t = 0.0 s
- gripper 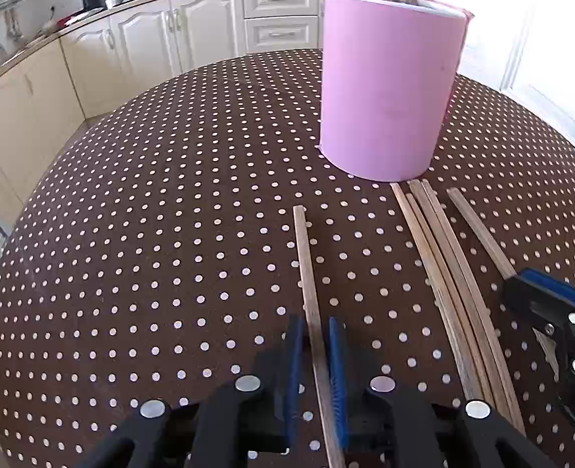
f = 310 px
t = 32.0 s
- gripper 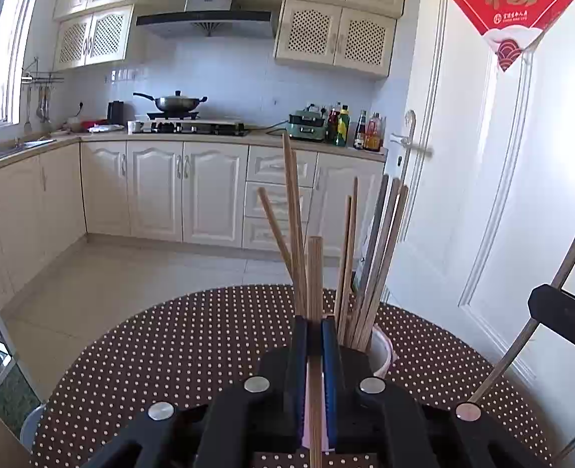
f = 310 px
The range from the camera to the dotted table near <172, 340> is 34.8 cm.
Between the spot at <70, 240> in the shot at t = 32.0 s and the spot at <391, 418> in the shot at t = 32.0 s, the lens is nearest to the spot at <391, 418> in the shot at t = 32.0 s.
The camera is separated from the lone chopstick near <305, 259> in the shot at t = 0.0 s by 14.7 cm.
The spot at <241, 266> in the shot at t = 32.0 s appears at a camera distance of 190.9 cm.
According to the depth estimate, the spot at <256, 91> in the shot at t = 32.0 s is 207.3 cm from the camera.
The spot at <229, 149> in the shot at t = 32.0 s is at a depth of 172.5 cm.
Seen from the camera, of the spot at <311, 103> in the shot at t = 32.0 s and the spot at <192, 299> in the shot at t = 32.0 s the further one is the spot at <311, 103> in the shot at t = 32.0 s.
